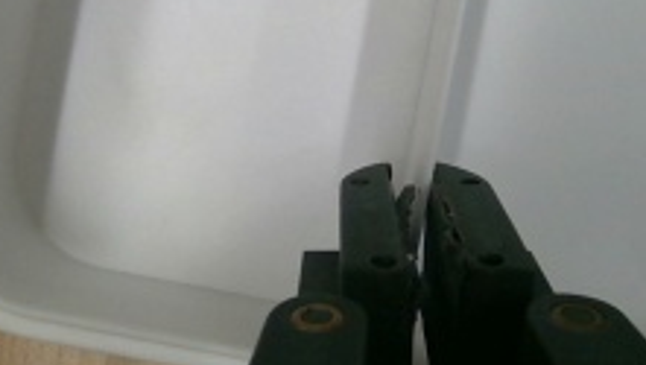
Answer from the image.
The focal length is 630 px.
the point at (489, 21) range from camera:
5 in.
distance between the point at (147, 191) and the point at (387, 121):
2 in.
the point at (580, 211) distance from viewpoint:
4 in.
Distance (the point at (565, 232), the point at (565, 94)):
1 in.
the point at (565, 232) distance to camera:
5 in.
